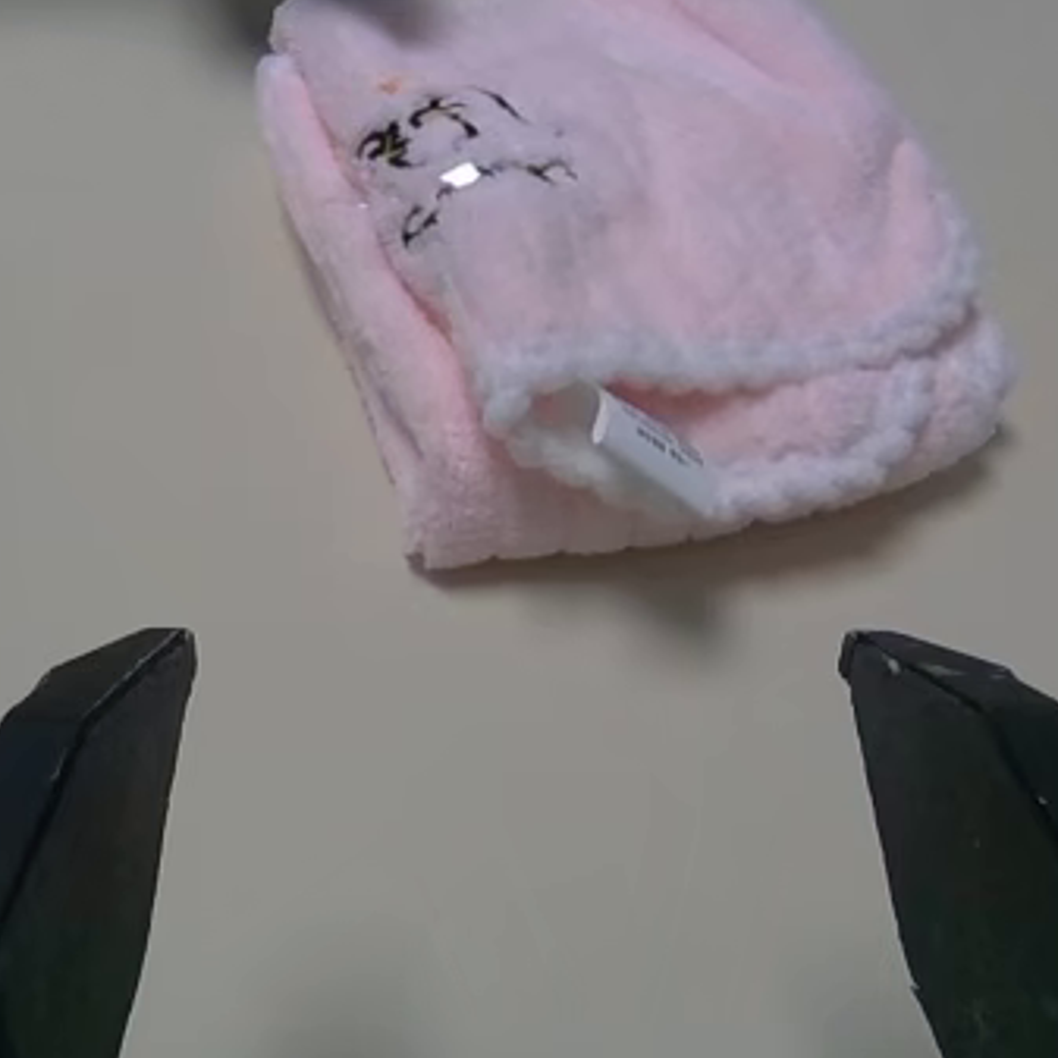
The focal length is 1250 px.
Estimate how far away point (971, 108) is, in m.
0.335
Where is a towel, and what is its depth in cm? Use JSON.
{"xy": [613, 186], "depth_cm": 23.8}
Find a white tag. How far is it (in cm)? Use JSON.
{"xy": [629, 431], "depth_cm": 19.8}
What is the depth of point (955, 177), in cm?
31.3
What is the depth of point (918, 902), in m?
0.105
